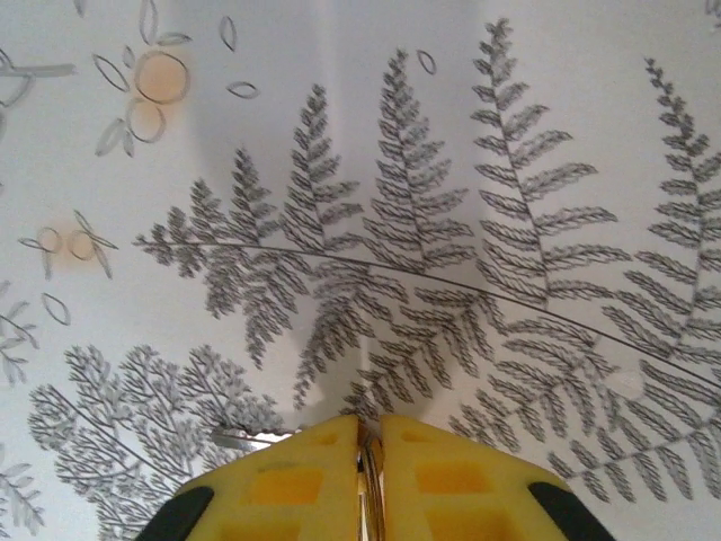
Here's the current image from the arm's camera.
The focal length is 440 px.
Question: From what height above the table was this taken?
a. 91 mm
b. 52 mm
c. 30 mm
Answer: a. 91 mm

